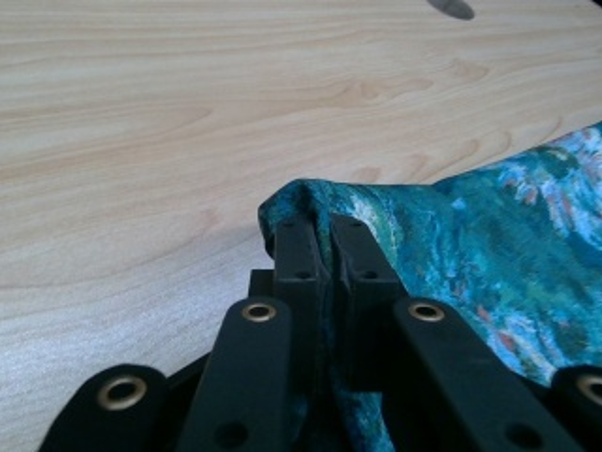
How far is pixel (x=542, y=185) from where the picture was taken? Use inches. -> 9.2 in
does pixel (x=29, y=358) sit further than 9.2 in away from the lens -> No
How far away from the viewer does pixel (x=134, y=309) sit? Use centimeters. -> 13.9 cm
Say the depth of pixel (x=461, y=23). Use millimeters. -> 361 mm
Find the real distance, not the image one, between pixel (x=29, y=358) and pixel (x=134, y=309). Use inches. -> 1.3 in
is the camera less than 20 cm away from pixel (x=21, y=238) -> Yes
